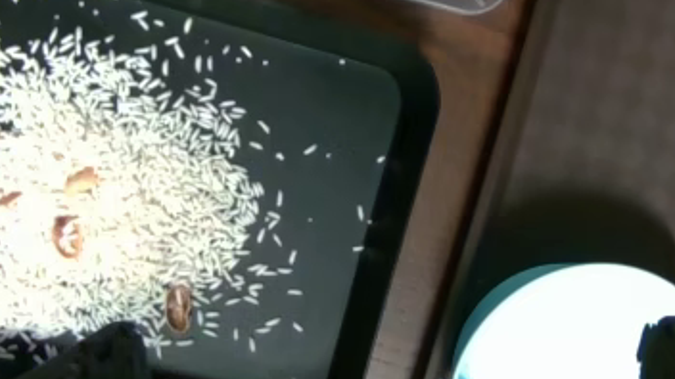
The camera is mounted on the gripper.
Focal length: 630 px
the black tray located at (x=340, y=92) forward offset from the gripper tips along the gripper's axis (centimetres): 19.0
left or right from the fingertips to the black tray located at (x=340, y=92): left
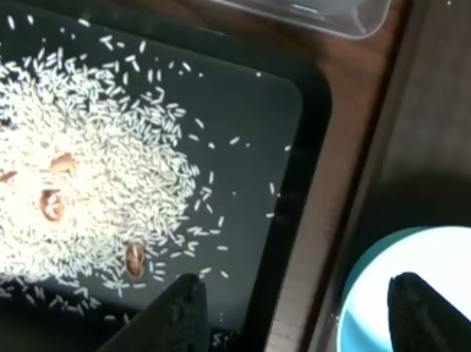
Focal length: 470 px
the black tray located at (x=259, y=100) forward offset from the gripper tips along the gripper's axis (centimetres): 19.1
left or right from the fingertips to the black tray located at (x=259, y=100): left
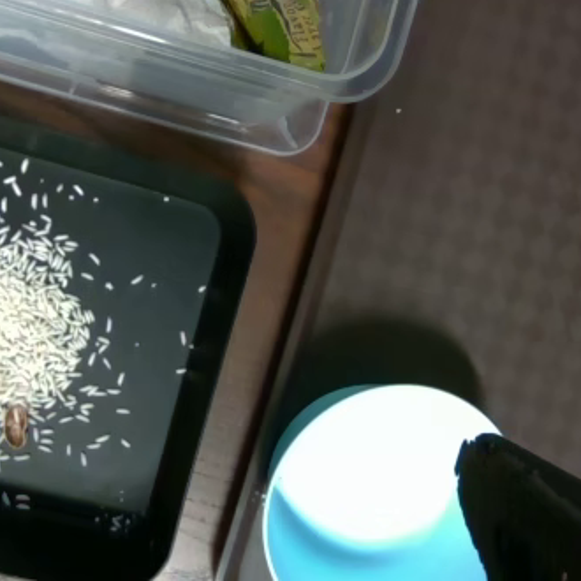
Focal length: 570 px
the black tray located at (x=164, y=227) forward offset from the gripper tips along the gripper's axis (centimetres): 19.0
left or right from the fingertips to the black tray located at (x=164, y=227): left
